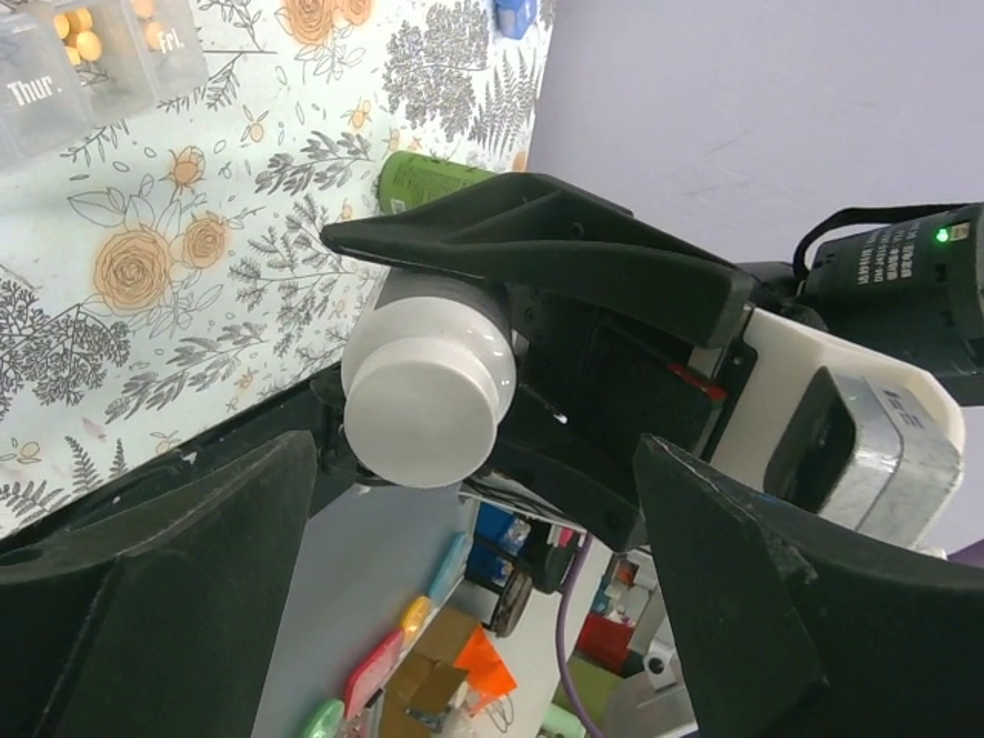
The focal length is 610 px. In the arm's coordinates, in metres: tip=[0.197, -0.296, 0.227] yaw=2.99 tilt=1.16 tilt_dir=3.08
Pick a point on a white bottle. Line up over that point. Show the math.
White bottle: pixel (428, 362)
Going straight down, the gripper lands at: (448, 438)
Error right in the image ≈ 0.005 m (measured parallel to the ground, though from here the point appears left of the landing spot)
Error up in the image ≈ 0.019 m
Image right, in the arm's axes = (cos(yaw), sin(yaw)) = (cos(2.99), sin(2.99)) = (-0.989, 0.151)
Image up, in the arm's axes = (-sin(yaw), cos(yaw)) = (-0.151, -0.989)
Move = error right · image right + error up · image up = 0.005 · (-0.989, 0.151) + 0.019 · (-0.151, -0.989) = (-0.008, -0.018) m
New position = tip + move = (0.197, -0.296) + (-0.008, -0.018) = (0.189, -0.314) m
Length of the move = √((-0.008)² + (-0.018)²) = 0.01970 m
Lined up before moving (within 0.02 m)? 0.01970 < 0.02, so yes
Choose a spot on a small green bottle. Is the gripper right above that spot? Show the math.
Small green bottle: pixel (415, 180)
Going straight down, the gripper lands at: (448, 438)
Error right in the image ≈ 0.255 m (measured parallel to the ground, though from here the point appears left of the landing spot)
Error up in the image ≈ -0.085 m (measured parallel to the ground, though from here the point appears above the landing spot)
Image right, in the arm's axes = (cos(yaw), sin(yaw)) = (cos(2.99), sin(2.99)) = (-0.989, 0.151)
Image up, in the arm's axes = (-sin(yaw), cos(yaw)) = (-0.151, -0.989)
Move = error right · image right + error up · image up = 0.255 · (-0.989, 0.151) + (-0.085) · (-0.151, -0.989) = (-0.239, 0.123) m
New position = tip + move = (0.197, -0.296) + (-0.239, 0.123) = (-0.042, -0.173) m
Length of the move = √((-0.239)² + 0.123²) = 0.269 m
Lined up (within 0.02 m)? 0.269 ≥ 0.02, so no
